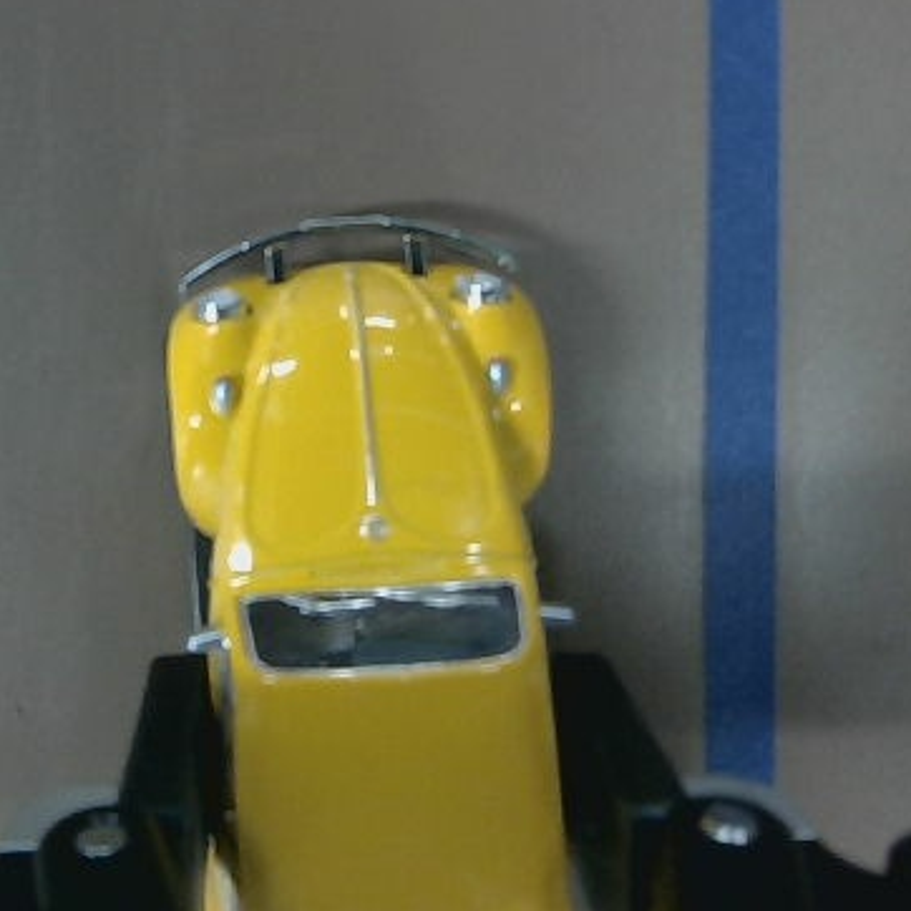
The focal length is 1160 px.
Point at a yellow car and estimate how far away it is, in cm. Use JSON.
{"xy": [361, 398], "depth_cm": 13.7}
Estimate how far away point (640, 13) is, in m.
0.165
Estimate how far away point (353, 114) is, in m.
0.164
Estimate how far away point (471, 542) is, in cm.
13.0
